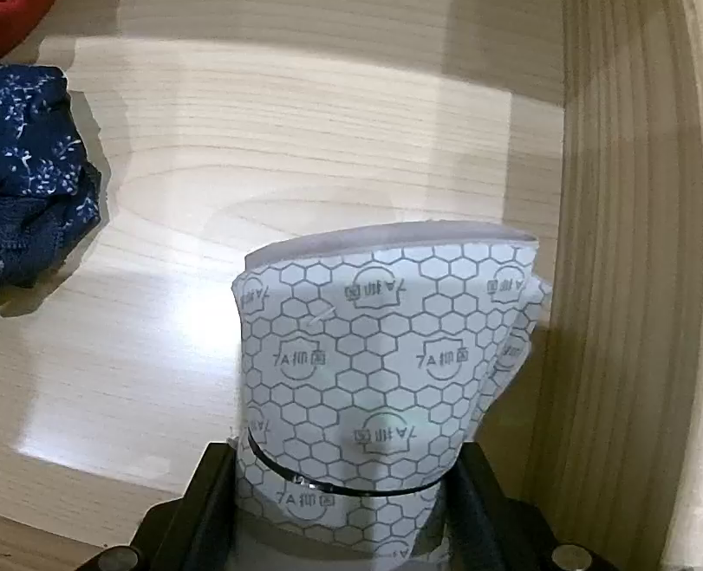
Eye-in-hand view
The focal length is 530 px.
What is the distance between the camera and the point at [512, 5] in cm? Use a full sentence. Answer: The distance between the lens and the point at [512, 5] is 18.8 cm.
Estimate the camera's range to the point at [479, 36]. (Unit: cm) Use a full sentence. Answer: The camera depth at the point at [479, 36] is 18.6 cm.
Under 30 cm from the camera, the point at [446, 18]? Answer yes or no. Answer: Yes.
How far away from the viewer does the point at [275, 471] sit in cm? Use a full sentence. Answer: From the look of it, the point at [275, 471] is 9.9 cm from the camera.
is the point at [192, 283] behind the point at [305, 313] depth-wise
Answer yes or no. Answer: Yes.
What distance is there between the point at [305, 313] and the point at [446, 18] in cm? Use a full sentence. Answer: The point at [305, 313] and the point at [446, 18] are 15.1 cm apart.
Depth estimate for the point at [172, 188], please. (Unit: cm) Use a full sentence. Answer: The point at [172, 188] sits 17.0 cm from the camera.
